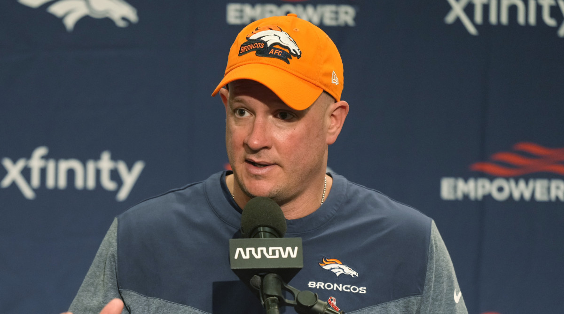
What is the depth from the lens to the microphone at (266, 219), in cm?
819.1
